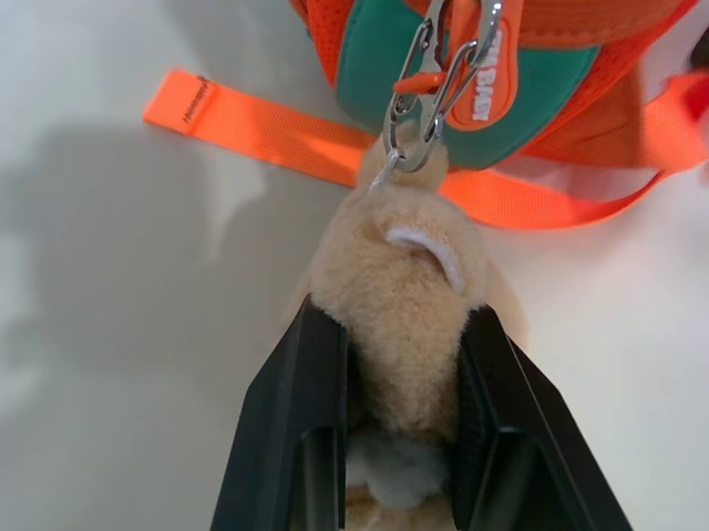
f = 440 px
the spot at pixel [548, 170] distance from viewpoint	0.168 metres
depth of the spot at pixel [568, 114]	0.119 metres
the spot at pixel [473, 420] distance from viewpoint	0.062 metres
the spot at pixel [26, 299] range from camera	0.138 metres
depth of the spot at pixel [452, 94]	0.073 metres
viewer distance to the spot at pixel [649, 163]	0.150 metres
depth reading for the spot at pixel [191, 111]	0.163 metres
